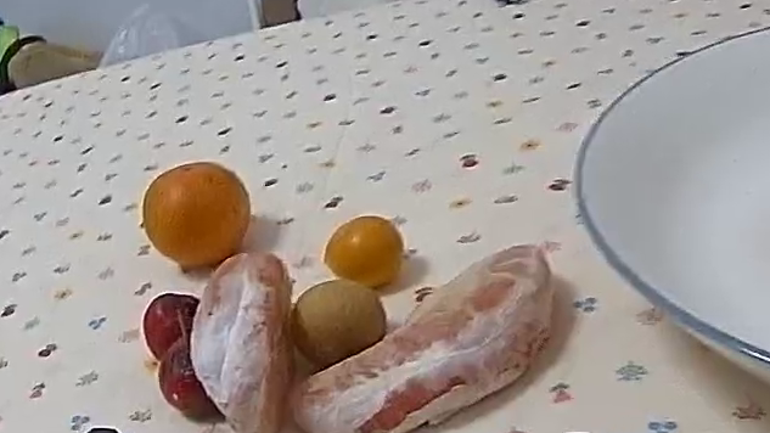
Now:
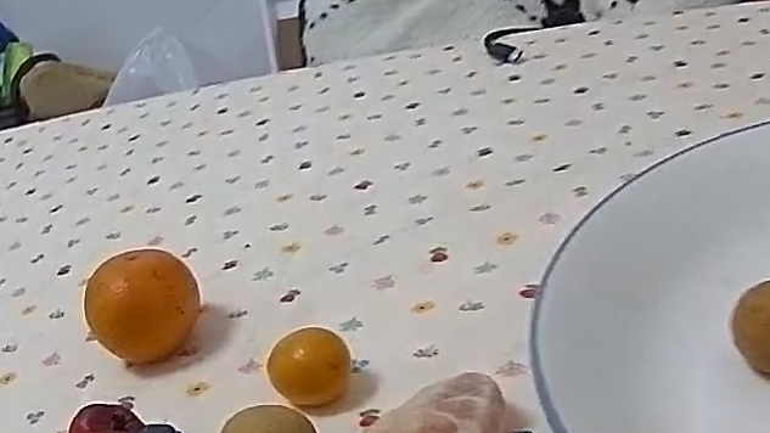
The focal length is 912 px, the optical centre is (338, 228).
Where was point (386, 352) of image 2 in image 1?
[431, 241]
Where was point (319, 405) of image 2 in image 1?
[376, 286]
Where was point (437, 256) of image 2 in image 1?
[467, 162]
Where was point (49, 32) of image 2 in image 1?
[32, 18]
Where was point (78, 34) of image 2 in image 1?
[62, 17]
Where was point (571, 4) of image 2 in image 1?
out of view
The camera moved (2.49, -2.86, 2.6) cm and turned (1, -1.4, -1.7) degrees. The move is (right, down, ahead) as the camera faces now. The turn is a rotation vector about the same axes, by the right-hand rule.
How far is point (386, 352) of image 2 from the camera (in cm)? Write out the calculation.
In image 1: (431, 241)
Lens distortion: small
Corrected for the turn = (431, 241) rotated by (-1, 1.4, 1.7) degrees = (453, 260)
Disparity in y = 260 − 352 = -92 px
Pixels from centre = 260 − 228 = 32 px
Depth = (focal length × move down − pixels from centre × move ahead) ÷ disparity = (912 × (-2.86) − 32 × 2.6) ÷ (-92) = (-2608.32 − 83.2) ÷ (-92) = -2691.52 ÷ (-92) = 29.3 cm
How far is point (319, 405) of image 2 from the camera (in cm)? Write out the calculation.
In image 1: (376, 286)
Lens distortion: small
Corrected for the turn = (376, 286) rotated by (-1, 1.4, 1.7) degrees = (396, 304)
Disparity in y = 304 − 405 = -101 px
Pixels from centre = 304 − 228 = 76 px
Depth = (focal length × move down − pixels from centre × move ahead) ÷ disparity = (912 × (-2.86) − 76 × 2.6) ÷ (-101) = (-2608.32 − 197.6) ÷ (-101) = -2805.92 ÷ (-101) = 27.8 cm
